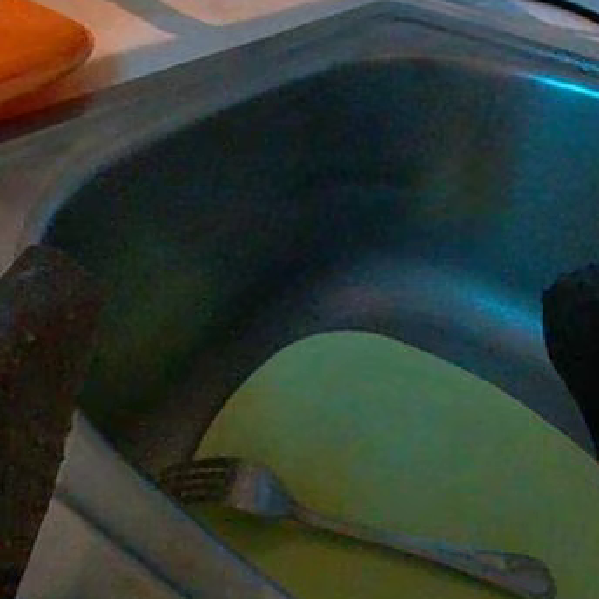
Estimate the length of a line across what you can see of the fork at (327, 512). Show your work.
True span ≈ 17.1 cm
Endpoints: (173, 468), (553, 578)
Apparent span = sqrt((553 - 173)^2 + (578 - 468)^2) = 396 px
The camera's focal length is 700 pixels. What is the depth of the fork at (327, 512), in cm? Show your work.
Distance = focal length * true span / apparent span = 700 * 17.1 / 396 = 30.2 cm
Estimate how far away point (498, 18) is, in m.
0.47
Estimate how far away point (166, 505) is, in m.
0.14
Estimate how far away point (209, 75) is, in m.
0.33
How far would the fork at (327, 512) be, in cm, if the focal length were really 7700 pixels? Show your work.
Distance = focal length * true span / apparent span = 7700 * 17.1 / 396 = 332.5 cm
